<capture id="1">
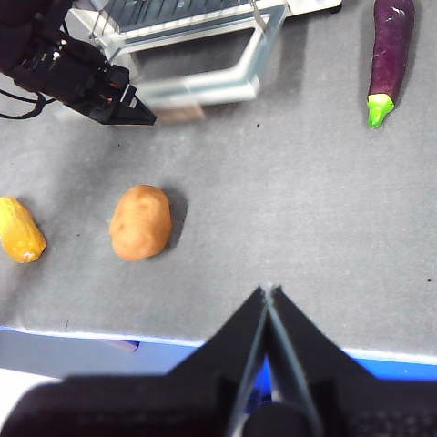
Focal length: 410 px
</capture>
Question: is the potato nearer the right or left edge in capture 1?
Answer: Left

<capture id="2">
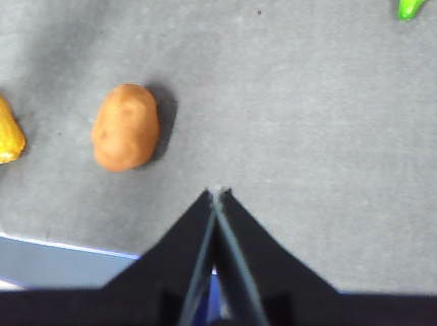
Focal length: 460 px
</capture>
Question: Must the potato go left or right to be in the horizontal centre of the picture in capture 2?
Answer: Right

